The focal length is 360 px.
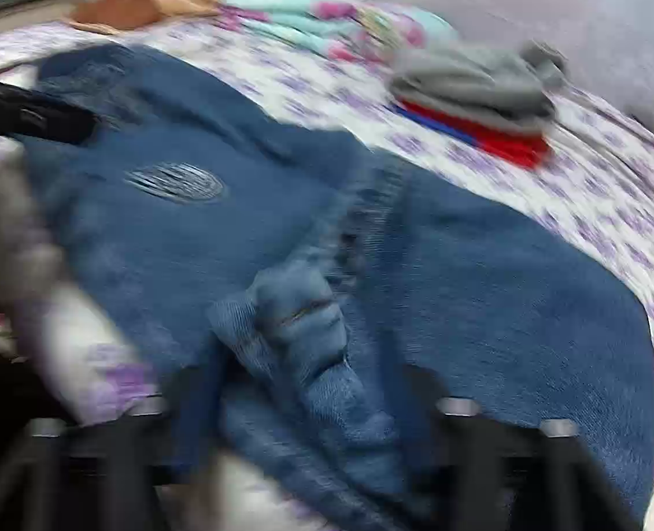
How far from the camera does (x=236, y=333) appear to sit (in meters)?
0.10

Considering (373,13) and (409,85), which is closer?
(409,85)

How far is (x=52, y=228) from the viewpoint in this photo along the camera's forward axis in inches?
5.70

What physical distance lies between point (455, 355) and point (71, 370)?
0.492ft

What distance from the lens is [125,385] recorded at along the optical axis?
0.11 m

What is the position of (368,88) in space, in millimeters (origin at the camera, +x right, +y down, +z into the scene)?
(58, -237, 437)

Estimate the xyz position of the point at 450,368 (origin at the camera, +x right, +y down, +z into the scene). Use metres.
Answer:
(0.044, 0.037, 0.119)

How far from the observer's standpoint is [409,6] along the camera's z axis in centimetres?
74.5

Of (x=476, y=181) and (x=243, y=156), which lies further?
(x=476, y=181)

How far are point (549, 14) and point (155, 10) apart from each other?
2.978ft

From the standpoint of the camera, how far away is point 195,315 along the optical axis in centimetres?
11.8

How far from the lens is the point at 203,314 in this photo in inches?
4.67

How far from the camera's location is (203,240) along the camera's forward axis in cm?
14.1

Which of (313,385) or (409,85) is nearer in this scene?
(313,385)

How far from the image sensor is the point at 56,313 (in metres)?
0.12

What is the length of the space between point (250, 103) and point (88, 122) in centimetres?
12.1

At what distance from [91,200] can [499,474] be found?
0.621ft
